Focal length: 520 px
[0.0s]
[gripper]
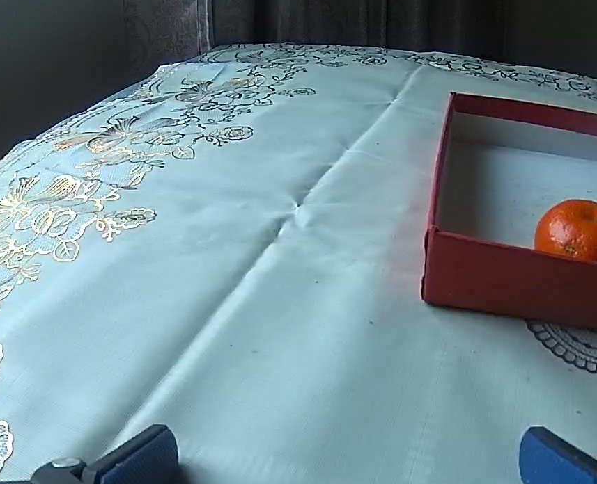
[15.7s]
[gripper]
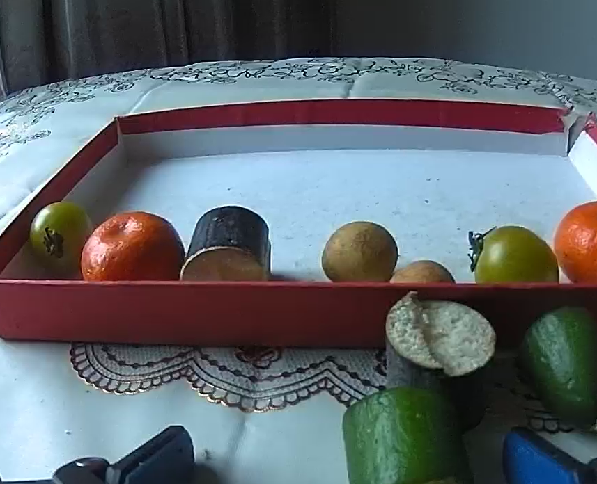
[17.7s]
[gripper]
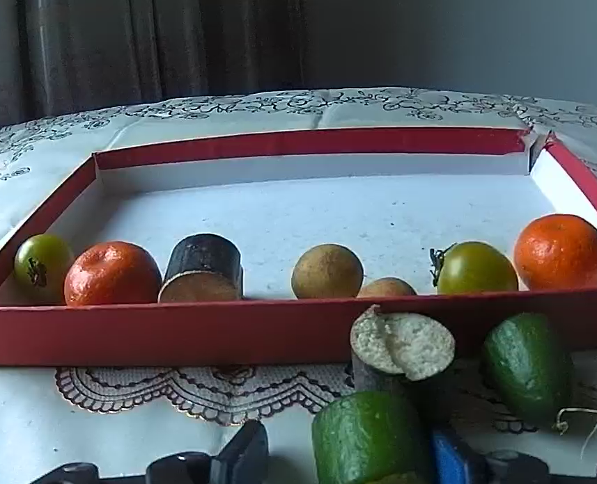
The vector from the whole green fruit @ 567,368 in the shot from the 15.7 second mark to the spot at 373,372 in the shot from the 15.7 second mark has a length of 7.0 cm.
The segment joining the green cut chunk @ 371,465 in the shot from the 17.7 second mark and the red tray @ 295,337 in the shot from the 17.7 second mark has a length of 7.1 cm.
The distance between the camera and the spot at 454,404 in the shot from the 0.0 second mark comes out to 16.1 cm.
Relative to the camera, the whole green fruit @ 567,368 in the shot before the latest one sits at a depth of 14.7 cm.
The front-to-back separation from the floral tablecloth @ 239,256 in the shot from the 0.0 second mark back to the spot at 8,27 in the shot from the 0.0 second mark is 41.6 cm.
